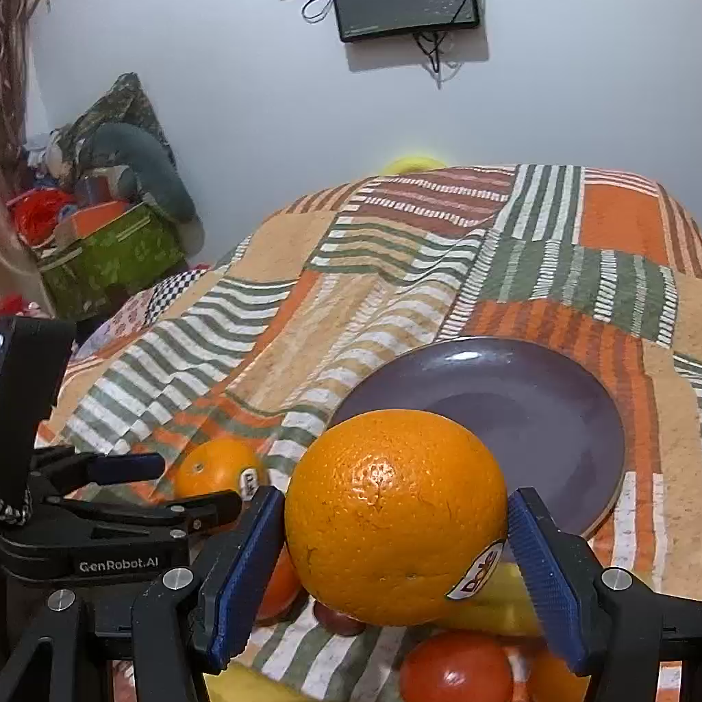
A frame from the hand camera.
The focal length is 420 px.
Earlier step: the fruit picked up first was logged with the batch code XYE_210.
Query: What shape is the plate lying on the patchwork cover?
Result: Round and flat
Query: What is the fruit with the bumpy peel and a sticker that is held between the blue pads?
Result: Orange
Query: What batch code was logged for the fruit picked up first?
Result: XYE_210
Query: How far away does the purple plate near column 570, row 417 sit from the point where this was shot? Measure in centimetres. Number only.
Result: 26.2
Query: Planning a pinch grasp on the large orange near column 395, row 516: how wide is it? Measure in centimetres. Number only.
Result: 6.0
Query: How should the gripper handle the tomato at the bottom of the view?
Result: Gently, so it isn't squashed
